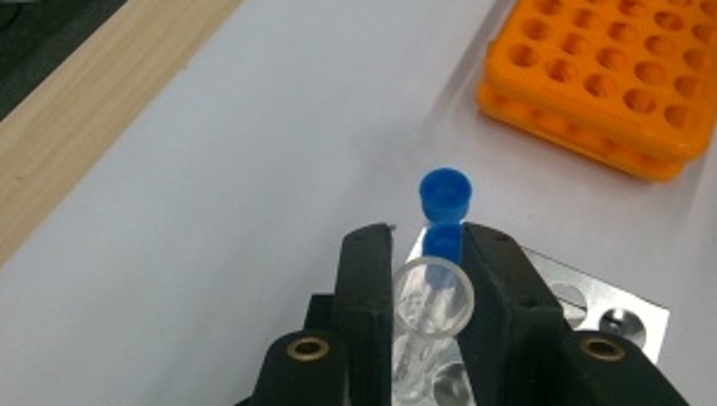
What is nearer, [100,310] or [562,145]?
[100,310]

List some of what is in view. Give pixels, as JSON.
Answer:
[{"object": "uncapped clear tube", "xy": [430, 305]}]

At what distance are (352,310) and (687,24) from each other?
0.314 m

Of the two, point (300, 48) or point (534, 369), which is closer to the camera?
point (534, 369)

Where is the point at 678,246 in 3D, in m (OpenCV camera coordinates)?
(0.181, 0.025, 0.281)

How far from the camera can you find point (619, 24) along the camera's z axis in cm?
29.7

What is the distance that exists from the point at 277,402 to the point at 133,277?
0.814 ft

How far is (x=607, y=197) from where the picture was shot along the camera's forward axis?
297 millimetres

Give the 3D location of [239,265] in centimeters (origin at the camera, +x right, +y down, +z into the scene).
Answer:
(-6.5, 3.5, 28.3)

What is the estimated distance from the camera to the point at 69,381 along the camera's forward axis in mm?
256

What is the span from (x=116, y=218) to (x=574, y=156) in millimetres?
273

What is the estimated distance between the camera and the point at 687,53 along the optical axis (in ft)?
0.941

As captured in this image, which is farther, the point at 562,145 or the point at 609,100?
the point at 562,145

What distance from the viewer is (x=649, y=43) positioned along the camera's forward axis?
0.965 ft

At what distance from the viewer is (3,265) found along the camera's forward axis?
287mm

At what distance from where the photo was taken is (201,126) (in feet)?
1.076

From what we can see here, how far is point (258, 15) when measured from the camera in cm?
37.3

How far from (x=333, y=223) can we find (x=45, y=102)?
0.762ft
